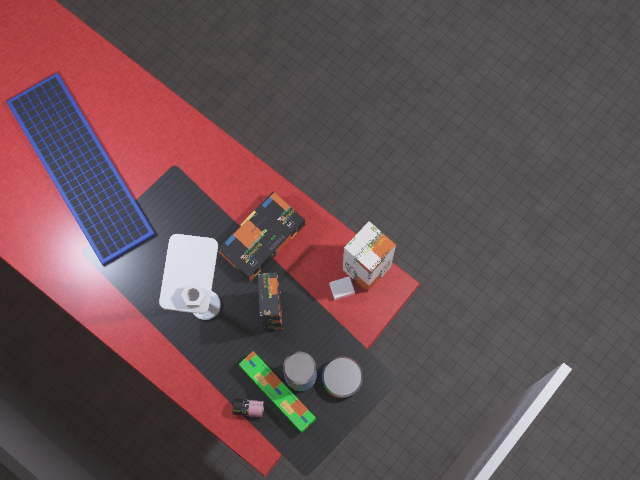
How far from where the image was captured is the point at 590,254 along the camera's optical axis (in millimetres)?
3429

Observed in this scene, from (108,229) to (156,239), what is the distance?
0.341 ft

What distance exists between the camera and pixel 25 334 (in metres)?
3.38

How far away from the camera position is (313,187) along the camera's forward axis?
11.426 feet

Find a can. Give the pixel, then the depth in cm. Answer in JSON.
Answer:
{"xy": [342, 377], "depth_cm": 241.7}

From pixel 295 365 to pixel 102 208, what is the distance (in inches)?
21.99

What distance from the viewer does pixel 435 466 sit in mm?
3285

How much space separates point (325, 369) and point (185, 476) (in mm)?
1022

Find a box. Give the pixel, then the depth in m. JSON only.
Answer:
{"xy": [277, 392], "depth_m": 2.407}

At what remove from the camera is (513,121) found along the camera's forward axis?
11.577ft

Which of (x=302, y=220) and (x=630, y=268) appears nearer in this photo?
(x=302, y=220)

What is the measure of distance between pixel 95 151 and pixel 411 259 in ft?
3.87

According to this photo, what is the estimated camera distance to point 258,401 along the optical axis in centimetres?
241.7

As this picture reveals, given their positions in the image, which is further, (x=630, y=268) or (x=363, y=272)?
(x=630, y=268)

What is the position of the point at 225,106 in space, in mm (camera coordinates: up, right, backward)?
(403, -285, -3546)

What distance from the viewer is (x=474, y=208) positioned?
3464mm

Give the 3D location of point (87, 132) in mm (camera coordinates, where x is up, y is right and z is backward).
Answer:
(235, -509, -2571)

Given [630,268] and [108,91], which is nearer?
[108,91]

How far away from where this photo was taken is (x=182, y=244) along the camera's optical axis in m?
2.19
